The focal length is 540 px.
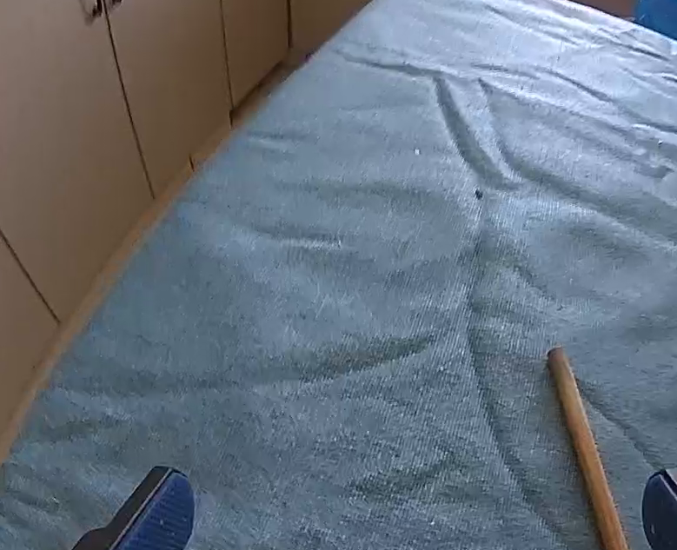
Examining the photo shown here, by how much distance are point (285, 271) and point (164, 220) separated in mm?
69

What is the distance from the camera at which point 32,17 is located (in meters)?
0.695

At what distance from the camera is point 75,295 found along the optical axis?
104.7cm

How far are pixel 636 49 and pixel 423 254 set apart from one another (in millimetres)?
340

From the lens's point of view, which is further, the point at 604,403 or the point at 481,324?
the point at 481,324

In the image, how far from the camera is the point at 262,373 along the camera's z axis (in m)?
0.196

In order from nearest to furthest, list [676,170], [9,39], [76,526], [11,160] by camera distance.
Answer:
[76,526]
[676,170]
[9,39]
[11,160]

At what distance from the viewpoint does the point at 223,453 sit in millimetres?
176

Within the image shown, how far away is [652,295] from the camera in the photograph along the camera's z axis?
221mm

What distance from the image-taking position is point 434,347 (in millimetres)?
204

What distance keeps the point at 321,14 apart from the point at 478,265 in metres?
1.548

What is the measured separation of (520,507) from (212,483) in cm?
10.6

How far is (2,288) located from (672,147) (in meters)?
0.982

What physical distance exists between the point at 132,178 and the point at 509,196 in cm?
105.7

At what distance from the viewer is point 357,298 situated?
219mm

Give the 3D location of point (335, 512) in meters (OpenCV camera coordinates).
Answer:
(-0.003, 0.077, 0.164)

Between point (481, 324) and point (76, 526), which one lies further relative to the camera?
point (481, 324)

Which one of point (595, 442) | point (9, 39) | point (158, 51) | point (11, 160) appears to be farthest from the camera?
point (158, 51)

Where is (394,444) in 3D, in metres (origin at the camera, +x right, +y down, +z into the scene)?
(0.019, 0.059, 0.179)

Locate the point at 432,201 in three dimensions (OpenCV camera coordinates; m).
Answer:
(0.045, -0.036, 0.257)

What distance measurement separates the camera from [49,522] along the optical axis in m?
0.156

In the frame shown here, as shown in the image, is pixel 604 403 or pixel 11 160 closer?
pixel 604 403

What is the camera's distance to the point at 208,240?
0.238m
